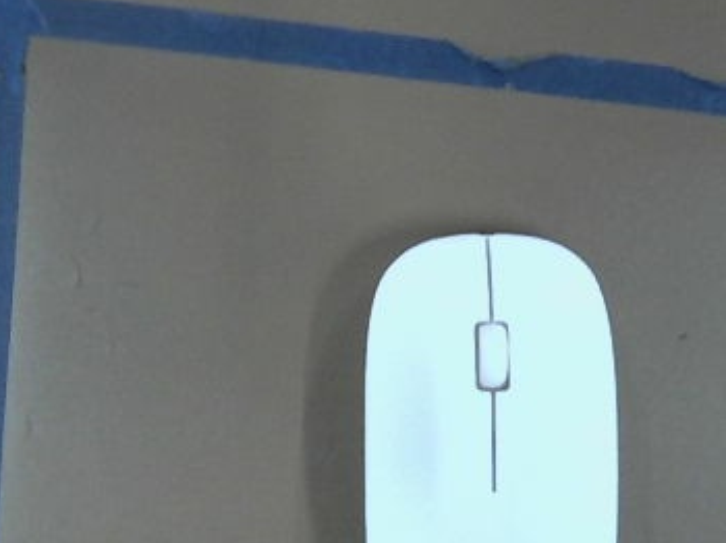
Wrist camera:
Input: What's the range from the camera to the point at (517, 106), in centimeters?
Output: 23.1
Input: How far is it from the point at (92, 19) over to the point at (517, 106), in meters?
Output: 0.101
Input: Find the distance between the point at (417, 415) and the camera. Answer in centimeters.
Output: 21.9
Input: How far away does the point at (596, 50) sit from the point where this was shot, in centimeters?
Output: 22.9
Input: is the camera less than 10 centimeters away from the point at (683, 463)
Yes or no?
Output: No.
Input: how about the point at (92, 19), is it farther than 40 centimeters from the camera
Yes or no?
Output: No.
